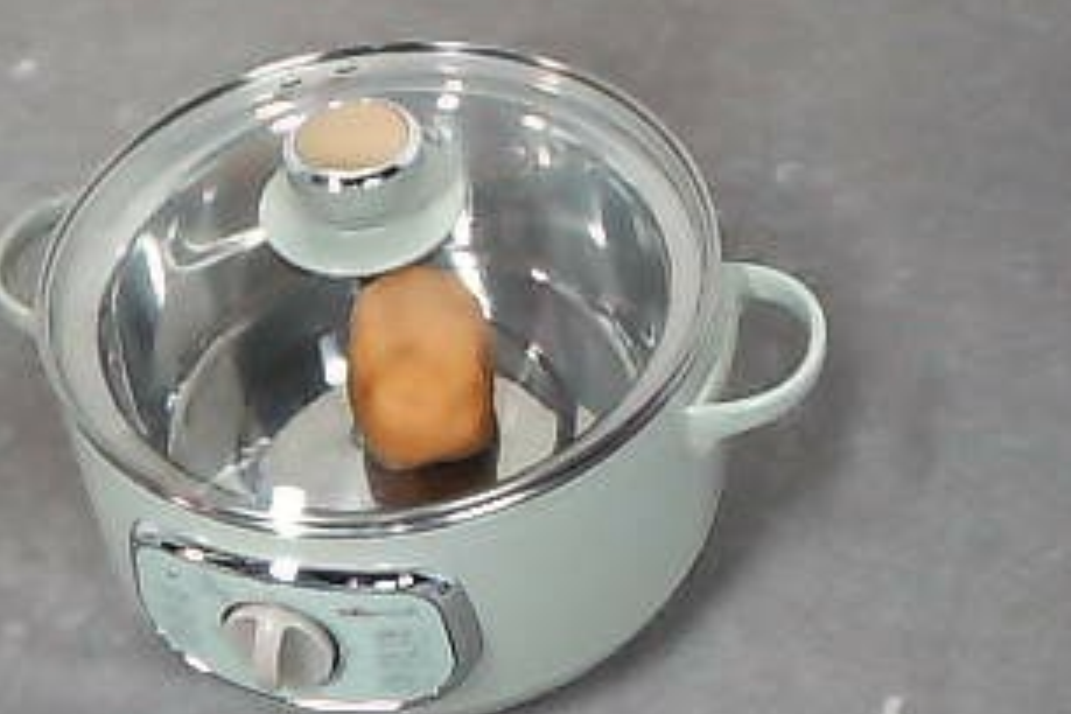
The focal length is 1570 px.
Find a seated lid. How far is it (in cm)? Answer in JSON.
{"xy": [390, 292], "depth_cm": 56.6}
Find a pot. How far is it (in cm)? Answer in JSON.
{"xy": [400, 540], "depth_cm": 48.3}
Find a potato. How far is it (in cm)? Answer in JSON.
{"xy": [425, 365], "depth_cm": 56.5}
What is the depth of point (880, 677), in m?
0.574
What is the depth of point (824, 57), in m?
0.786
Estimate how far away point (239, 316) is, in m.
0.647
